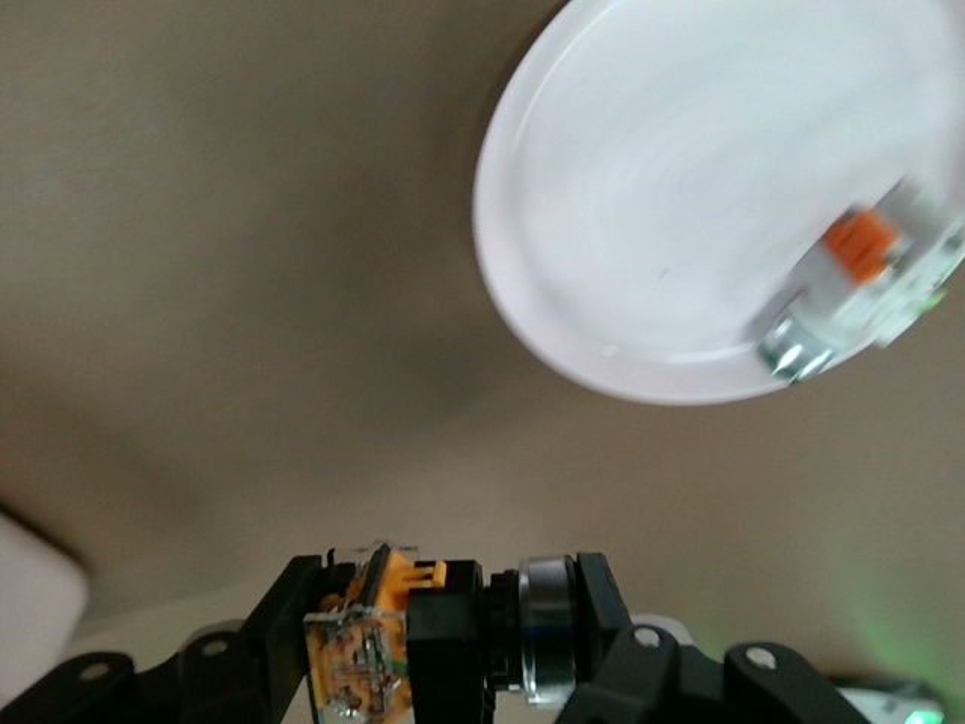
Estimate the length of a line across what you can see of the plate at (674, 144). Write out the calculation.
Physical size ≈ 15.7 cm
Edge pixels: (474, 202), (875, 202)
Size in the image = 875 - 474 = 401 px
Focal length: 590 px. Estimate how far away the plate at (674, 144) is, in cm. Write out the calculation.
Depth = focal length * physical size / size in the image = 590 * 15.7 / 401 = 23.1 cm
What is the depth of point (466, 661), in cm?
13.3
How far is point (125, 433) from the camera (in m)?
0.328
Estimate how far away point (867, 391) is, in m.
0.289
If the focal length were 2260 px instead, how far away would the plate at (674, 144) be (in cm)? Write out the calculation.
Depth = focal length * physical size / size in the image = 2260 * 15.7 / 401 = 88.5 cm
